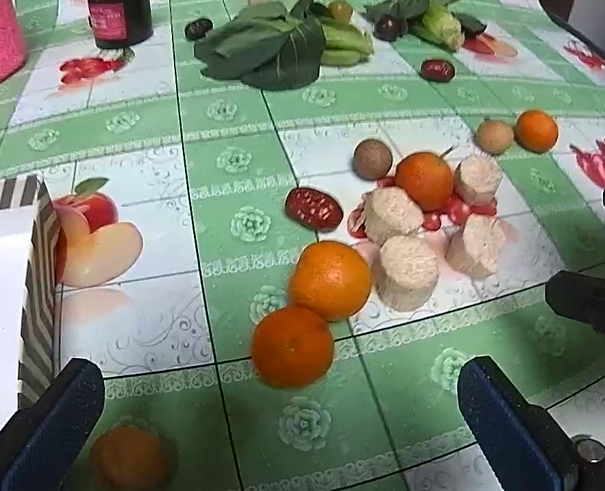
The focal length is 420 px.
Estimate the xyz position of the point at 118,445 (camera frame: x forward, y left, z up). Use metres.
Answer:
(0.118, 0.060, -0.066)

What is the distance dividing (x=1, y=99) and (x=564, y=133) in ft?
1.557

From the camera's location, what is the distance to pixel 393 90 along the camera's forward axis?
29.8 centimetres

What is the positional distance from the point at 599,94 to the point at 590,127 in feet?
0.334

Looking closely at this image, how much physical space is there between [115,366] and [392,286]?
12.0cm

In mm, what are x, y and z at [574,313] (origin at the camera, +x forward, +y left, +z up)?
(134, -103, -26)

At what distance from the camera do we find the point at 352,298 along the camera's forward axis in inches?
6.29

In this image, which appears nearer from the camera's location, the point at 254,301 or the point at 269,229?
the point at 254,301

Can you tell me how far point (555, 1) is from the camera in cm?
122.8

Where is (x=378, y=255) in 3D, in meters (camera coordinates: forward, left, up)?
(0.178, -0.032, -0.004)

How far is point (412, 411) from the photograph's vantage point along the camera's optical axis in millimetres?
155

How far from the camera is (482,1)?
0.479m

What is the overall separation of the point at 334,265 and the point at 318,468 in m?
0.077

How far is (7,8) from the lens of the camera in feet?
0.850

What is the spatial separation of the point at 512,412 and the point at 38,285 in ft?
0.551

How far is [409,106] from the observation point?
28.5cm

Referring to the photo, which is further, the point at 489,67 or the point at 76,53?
the point at 489,67

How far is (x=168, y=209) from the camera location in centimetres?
21.0

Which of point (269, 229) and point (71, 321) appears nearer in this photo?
point (71, 321)

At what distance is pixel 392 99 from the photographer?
0.949 ft

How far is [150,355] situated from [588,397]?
0.201 metres

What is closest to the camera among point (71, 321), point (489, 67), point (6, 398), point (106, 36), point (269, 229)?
point (6, 398)

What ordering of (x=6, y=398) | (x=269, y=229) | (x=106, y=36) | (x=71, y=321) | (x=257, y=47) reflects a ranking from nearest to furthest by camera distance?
(x=6, y=398)
(x=71, y=321)
(x=269, y=229)
(x=257, y=47)
(x=106, y=36)
